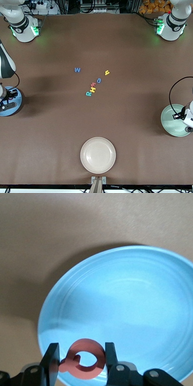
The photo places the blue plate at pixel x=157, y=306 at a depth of 0.224m.
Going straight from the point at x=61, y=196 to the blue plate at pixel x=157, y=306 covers 0.157m.
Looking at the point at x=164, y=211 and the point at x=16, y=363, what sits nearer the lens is the point at x=164, y=211.
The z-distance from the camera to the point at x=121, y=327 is 0.231m.
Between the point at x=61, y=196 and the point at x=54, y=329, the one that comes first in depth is the point at x=61, y=196.
